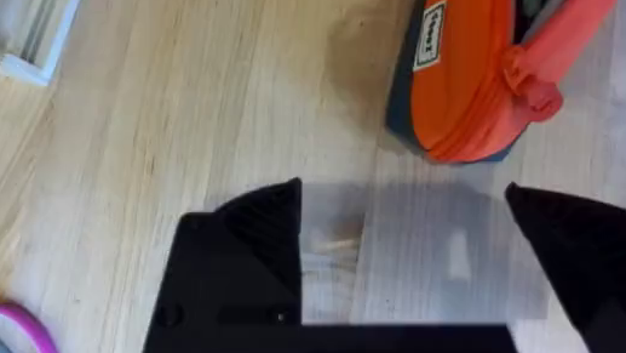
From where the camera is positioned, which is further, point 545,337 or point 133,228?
point 133,228

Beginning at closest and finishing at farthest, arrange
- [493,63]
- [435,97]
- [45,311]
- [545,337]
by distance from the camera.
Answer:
1. [493,63]
2. [435,97]
3. [545,337]
4. [45,311]

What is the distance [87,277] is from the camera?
11.63 inches

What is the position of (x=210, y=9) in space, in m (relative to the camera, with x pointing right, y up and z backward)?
(-0.073, 0.118, -0.310)

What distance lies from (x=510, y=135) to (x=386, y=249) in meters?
0.102

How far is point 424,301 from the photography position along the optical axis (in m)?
0.276

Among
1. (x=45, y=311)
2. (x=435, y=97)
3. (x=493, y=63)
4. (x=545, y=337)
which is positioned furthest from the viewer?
(x=45, y=311)

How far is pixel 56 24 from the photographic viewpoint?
309 millimetres

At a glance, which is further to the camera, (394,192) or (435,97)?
(394,192)

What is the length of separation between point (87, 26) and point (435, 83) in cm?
24.9

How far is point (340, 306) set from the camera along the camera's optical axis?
0.917 ft

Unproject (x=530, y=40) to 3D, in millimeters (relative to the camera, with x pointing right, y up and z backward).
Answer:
(99, 62, -203)

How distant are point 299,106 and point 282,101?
0.012m

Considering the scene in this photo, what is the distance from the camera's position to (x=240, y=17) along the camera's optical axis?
30.8 centimetres

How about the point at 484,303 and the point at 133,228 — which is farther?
the point at 133,228

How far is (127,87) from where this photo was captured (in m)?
0.308

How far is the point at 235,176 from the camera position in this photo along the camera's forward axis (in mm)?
295

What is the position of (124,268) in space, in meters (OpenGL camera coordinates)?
(-0.127, -0.062, -0.294)

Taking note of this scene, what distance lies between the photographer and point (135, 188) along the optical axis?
300 mm

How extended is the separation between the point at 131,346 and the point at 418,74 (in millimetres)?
250

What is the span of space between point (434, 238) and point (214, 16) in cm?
21.2

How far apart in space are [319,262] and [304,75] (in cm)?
12.5

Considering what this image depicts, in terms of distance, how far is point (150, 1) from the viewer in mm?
315
